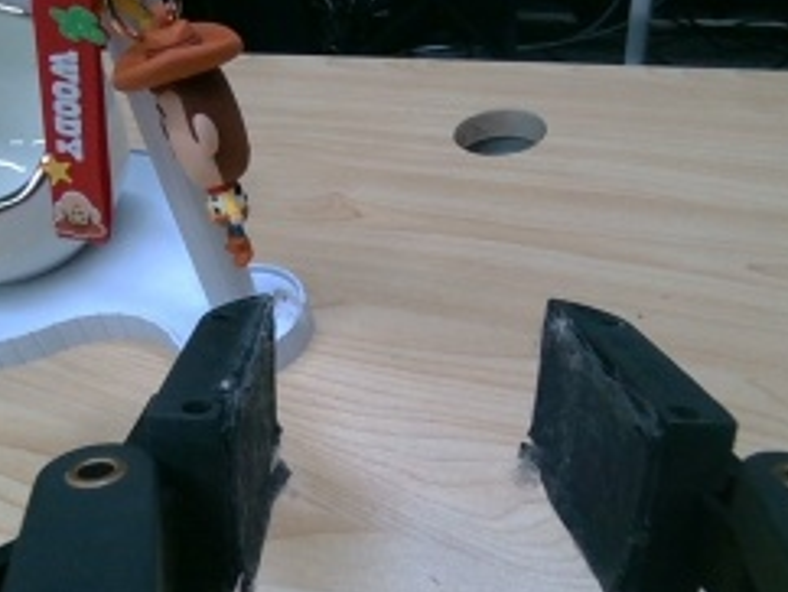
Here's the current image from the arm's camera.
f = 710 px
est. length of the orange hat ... 1.3in
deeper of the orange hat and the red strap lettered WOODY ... the red strap lettered WOODY
